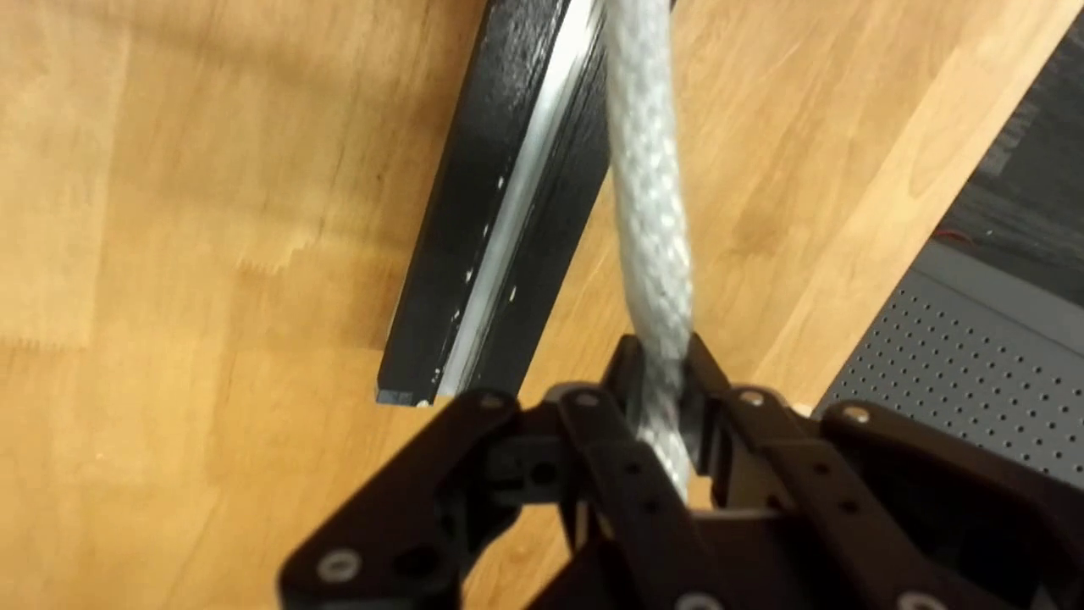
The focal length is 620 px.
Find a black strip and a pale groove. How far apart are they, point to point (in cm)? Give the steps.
Black strip: at (471, 170), depth ≈ 24.8 cm
Pale groove: at (507, 230), depth ≈ 26.5 cm
Difference in the image plane ≈ 2.5 cm
Depth difference = 26.5 − 24.8 = 1.7 cm
Total distance = √(difference in the image plane² + depth difference²) = √(2.5² + 1.7²) = 3.0 cm
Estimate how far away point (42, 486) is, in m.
0.323
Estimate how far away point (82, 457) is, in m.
0.321
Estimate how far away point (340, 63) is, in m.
0.269
